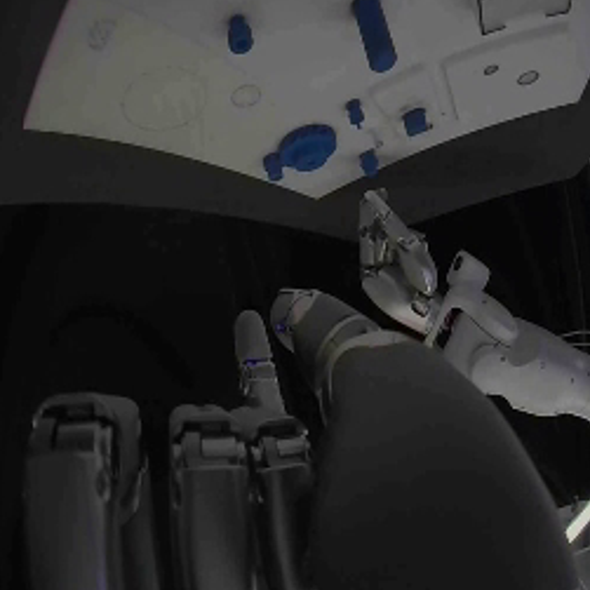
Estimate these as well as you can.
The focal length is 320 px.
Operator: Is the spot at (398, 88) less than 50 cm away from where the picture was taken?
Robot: yes
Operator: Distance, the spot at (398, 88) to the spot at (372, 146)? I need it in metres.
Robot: About 0.106 m, straight-line.
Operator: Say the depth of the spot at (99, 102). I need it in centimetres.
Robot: The spot at (99, 102) sits about 18.4 cm away.
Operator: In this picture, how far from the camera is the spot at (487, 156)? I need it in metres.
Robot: I'd estimate 0.440 m.
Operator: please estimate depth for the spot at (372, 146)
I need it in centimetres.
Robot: About 36.3 cm.
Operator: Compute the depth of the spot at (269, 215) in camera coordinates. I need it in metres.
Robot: It's 0.512 m away.
